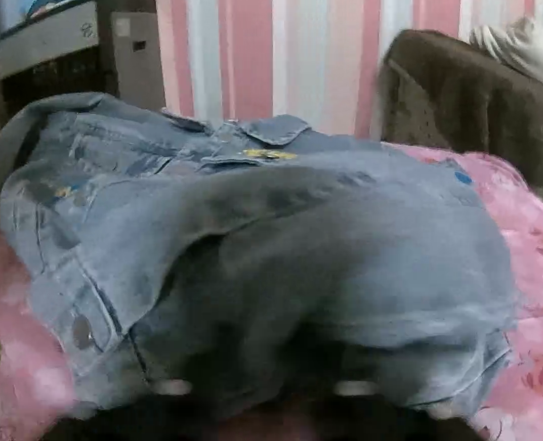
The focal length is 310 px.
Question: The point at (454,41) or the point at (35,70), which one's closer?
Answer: The point at (35,70)

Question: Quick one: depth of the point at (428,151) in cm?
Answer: 38.7 cm

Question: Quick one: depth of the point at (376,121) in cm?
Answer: 83.6 cm

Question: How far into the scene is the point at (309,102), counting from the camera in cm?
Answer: 83.6 cm

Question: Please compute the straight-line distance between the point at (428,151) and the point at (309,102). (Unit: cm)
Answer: 51.8 cm

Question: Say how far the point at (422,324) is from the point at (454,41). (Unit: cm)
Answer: 70.7 cm

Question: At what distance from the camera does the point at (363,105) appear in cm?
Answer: 81.6 cm

